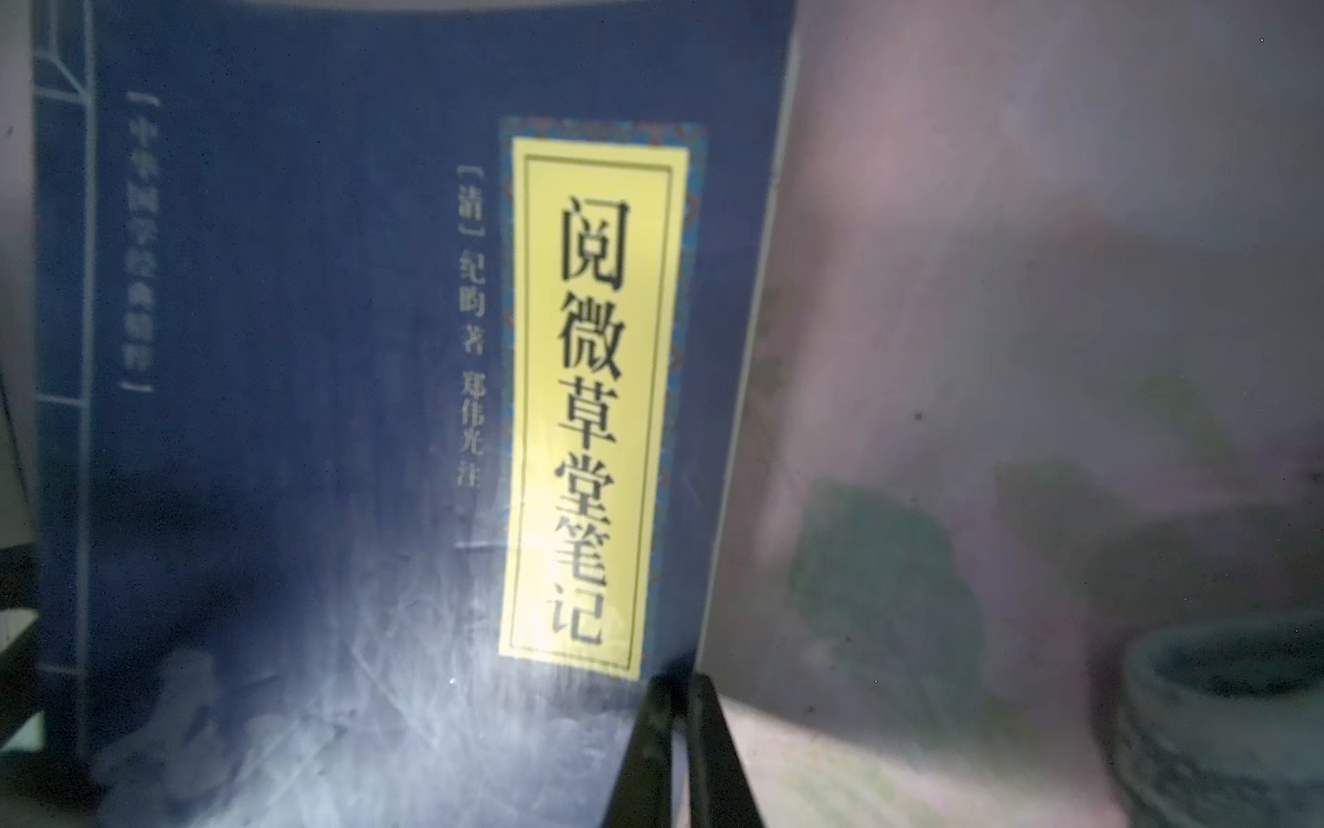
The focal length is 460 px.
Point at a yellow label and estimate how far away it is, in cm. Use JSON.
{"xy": [595, 196], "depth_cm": 7.1}
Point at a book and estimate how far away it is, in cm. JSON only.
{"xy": [397, 237], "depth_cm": 7.9}
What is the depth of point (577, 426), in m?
0.08
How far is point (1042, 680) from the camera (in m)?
0.08
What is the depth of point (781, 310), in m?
0.08
